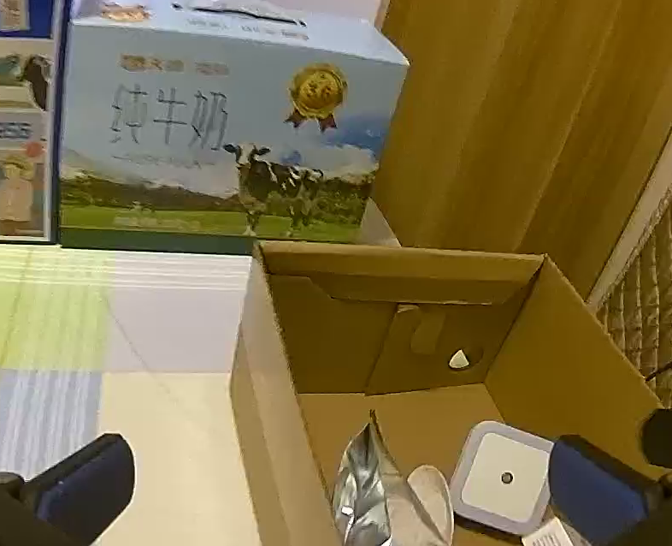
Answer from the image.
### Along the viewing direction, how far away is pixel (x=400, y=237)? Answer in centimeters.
80.9 cm.

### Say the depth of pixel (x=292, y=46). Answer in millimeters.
472 mm.

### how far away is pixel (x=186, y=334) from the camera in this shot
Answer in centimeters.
48.0 cm.

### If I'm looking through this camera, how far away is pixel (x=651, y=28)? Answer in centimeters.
72.4 cm.

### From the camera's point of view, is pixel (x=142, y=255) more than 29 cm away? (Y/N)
Y.

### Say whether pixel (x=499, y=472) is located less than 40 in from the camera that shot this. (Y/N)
Y.

